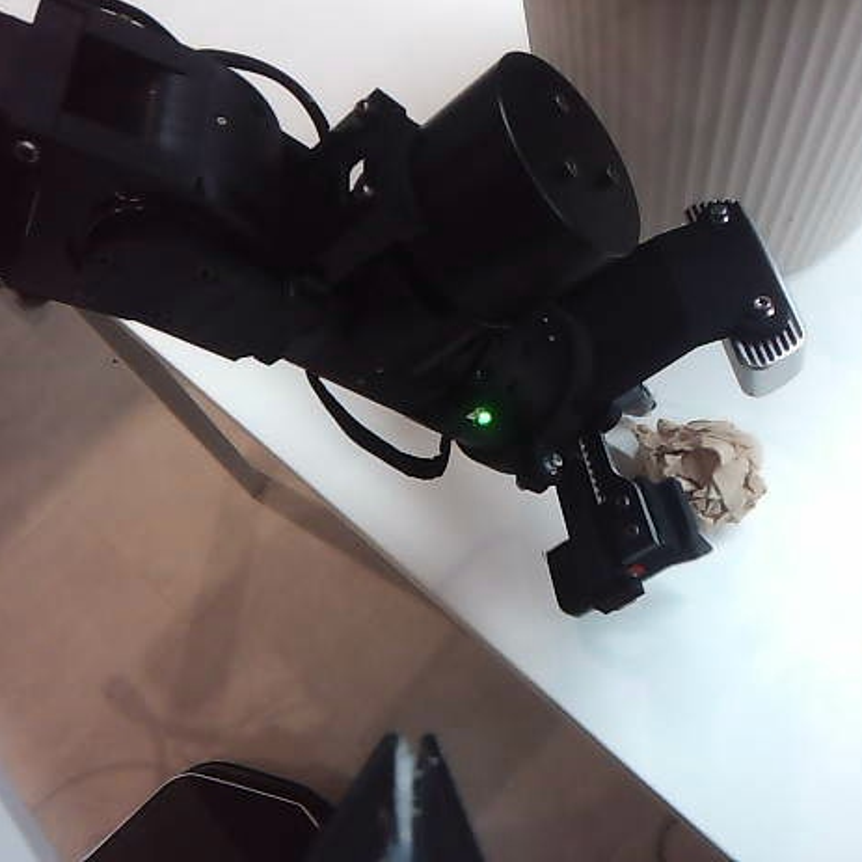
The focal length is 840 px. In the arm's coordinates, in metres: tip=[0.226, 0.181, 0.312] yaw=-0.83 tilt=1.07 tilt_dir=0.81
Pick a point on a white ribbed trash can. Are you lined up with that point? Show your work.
White ribbed trash can: at (781, 99)
Where the gripper would land if lowered straight down: (560, 855)
Gap right in the picture: about 0.100 m
Gap up in the picture: about 0.255 m
Picture right, in the arm's axes = (cos(yaw), sin(yaw)) = (cos(-0.83), sin(-0.83)) = (0.675, -0.738)
Picture up, in the arm's axes = (-sin(yaw), cos(yaw)) = (0.738, 0.675)
Move = gap right * picture right + gap up * picture up = 0.100 * (0.675, -0.738) + 0.255 * (0.738, 0.675) = (0.256, 0.098) m
Target = tip + move = (0.226, 0.181) + (0.256, 0.098) = (0.482, 0.279) m
Length of the move = sqrt(0.256^2 + 0.098^2) = 0.274 m
Lined up (within 0.02 m)? 0.274 >= 0.02, so no
